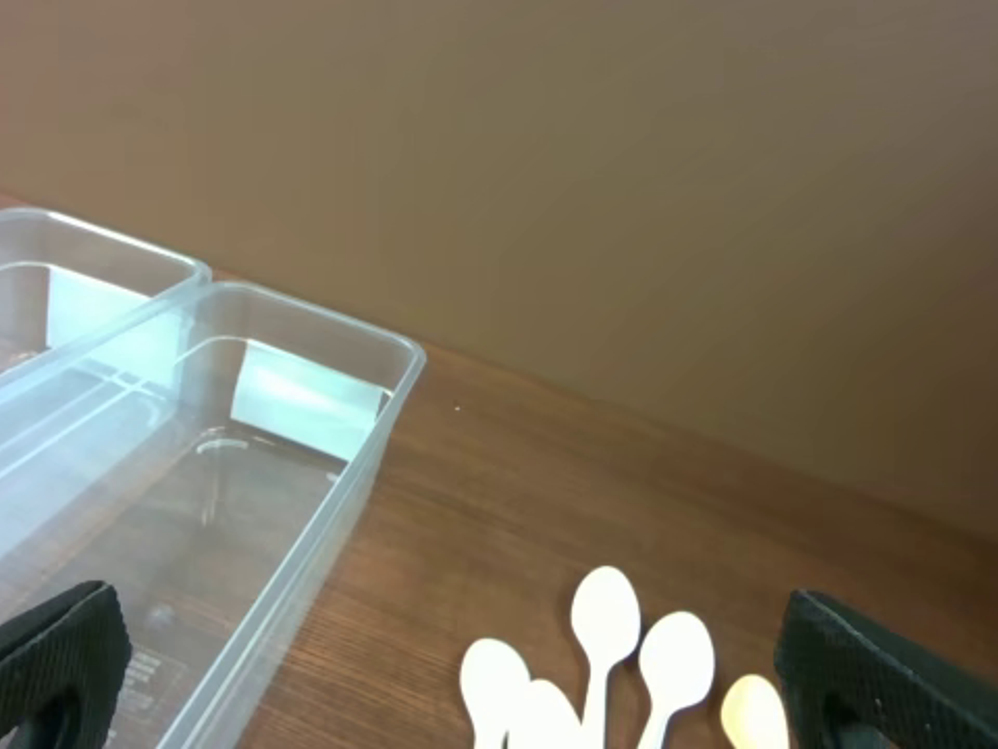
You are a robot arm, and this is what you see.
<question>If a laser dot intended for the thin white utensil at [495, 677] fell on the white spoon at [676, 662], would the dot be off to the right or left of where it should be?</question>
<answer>right</answer>
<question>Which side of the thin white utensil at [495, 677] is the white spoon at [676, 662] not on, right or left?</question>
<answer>left</answer>
